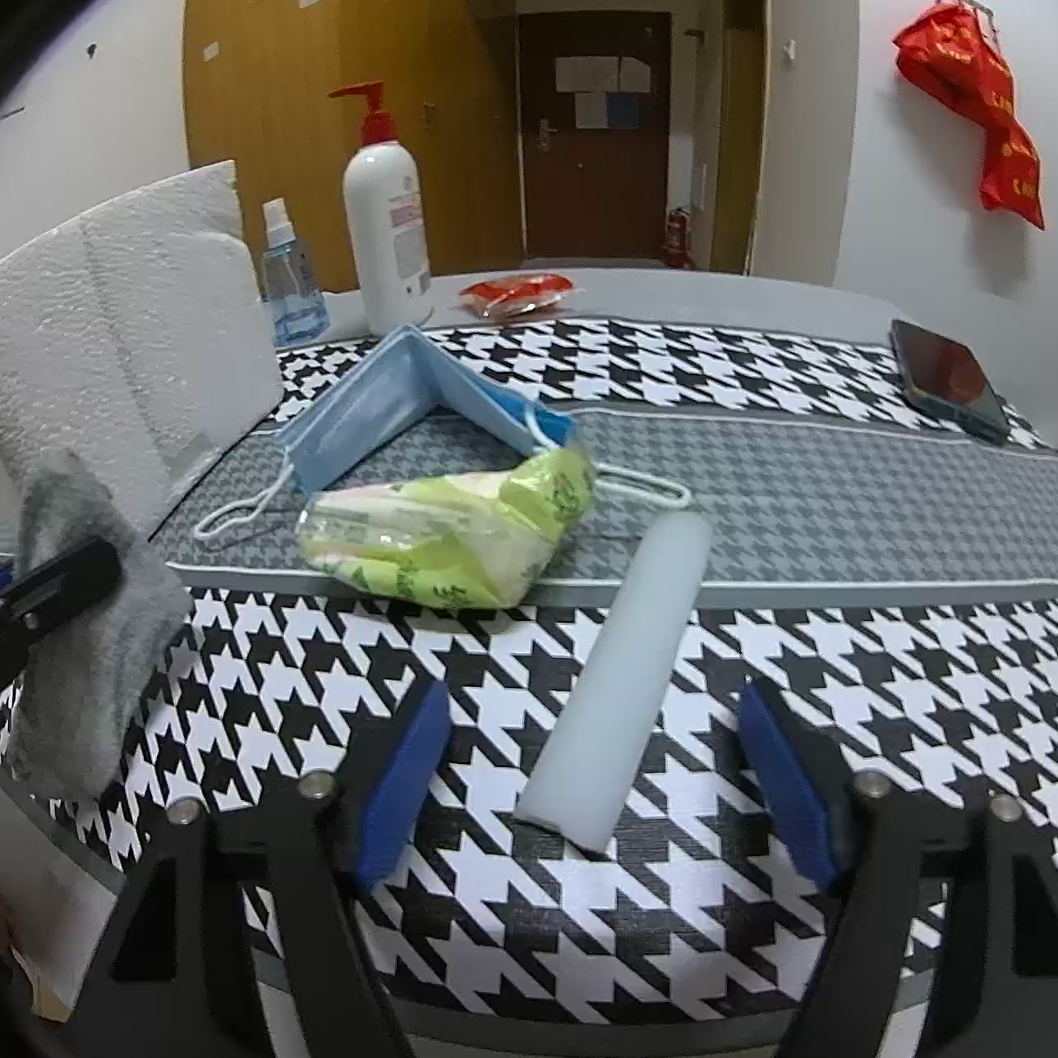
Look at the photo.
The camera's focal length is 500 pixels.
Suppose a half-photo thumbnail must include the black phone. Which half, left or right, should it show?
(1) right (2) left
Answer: 1
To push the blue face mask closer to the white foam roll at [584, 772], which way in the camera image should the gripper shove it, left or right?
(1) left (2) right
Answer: 2
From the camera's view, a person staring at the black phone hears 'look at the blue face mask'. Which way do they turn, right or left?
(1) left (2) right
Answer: 1
